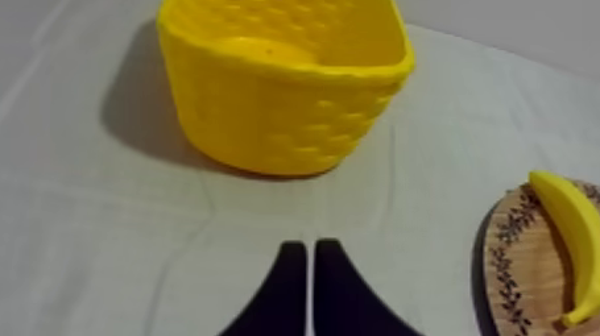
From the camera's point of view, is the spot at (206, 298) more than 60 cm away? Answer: no
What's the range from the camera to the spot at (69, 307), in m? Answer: 0.282 m
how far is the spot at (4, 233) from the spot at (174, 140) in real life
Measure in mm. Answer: 164 mm
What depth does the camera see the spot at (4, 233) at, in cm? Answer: 30.8 cm
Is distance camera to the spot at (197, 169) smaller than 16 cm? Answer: no
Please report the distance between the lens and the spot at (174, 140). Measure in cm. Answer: 41.8 cm
